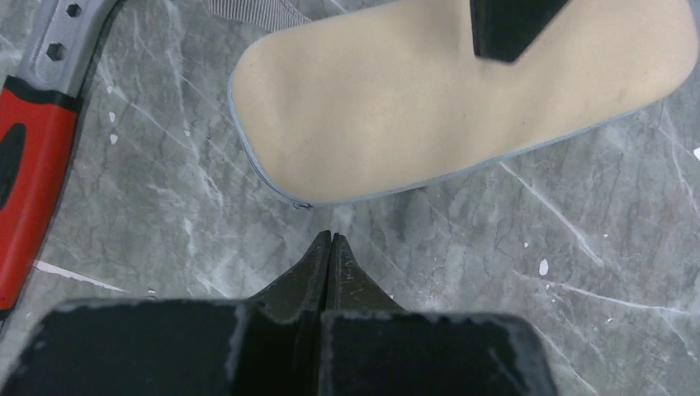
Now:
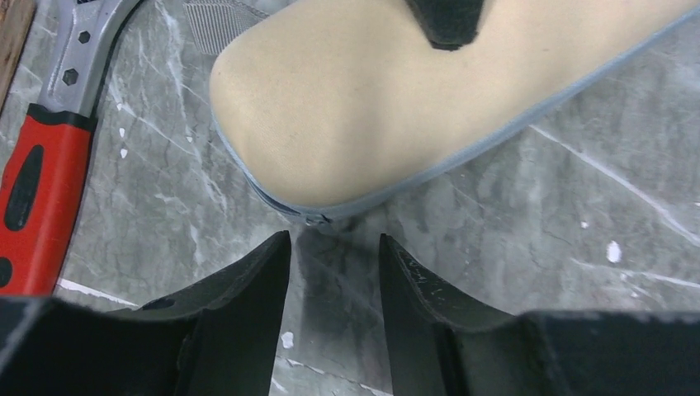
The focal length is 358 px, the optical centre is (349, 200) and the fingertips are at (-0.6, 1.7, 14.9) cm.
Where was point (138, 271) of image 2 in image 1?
[126, 258]
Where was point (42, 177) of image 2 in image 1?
[24, 158]
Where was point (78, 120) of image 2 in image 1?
[64, 101]
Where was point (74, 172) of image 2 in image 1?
[59, 155]
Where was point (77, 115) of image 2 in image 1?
[64, 96]
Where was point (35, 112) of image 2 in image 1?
[16, 87]
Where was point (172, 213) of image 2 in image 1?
[165, 204]
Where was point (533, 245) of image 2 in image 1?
[487, 258]
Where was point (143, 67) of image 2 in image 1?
[138, 51]
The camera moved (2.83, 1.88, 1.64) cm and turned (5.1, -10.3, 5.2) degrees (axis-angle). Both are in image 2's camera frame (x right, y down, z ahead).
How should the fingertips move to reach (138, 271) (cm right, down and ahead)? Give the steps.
In image 1: (126, 258)
Lens distortion: small
Corrected for the turn = (126, 258) rotated by (-5.1, 10.3, -5.2) degrees = (211, 301)
Disparity in x = 211 − 138 = 73 px
Pixels from centre = 211 − 349 = -138 px
Depth = (focal length × move right − pixels from centre × move ahead) / disparity = (358 × 2.83 − (-138) × 1.64) / 73 = (1013.14 − (-226.32)) / 73 = 1239.46 / 73 = 17.0 cm
Right of the camera = (x − centre x) × depth / focal length = (138 − 349) × 17.0 / 358 = -10.0 cm
Down from the camera = (y − centre y) × depth / focal length = (271 − 200) × 17.0 / 358 = 3.4 cm
Offset = (right, down, depth) − fingertips = (-10.0, 3.4, 17.0) − (-0.6, 1.7, 14.9) = (-9.4, 1.7, 2.1) cm
Would closing now pinch that exact spot? no
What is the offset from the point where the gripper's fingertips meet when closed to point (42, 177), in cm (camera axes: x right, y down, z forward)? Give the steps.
In image 1: (24, 158)
Lens distortion: small
Corrected for the turn = (24, 158) rotated by (-5.1, 10.3, -5.2) degrees = (126, 216)
Disparity in x = 126 − 42 = 84 px
Pixels from centre = 126 − 349 = -223 px
Depth = (focal length × move right − pixels from centre × move ahead) / disparity = (358 × 2.83 − (-223) × 1.64) / 84 = (1013.14 − (-365.72)) / 84 = 1378.86 / 84 = 16.4 cm
Right of the camera ≈ -14.3 cm
Down from the camera ≈ -1.0 cm
Offset = (right, down, depth) − fingertips = (-14.3, -1.0, 16.4) − (-0.6, 1.7, 14.9) = (-13.7, -2.7, 1.5) cm
Would closing now pinch that exact spot? no
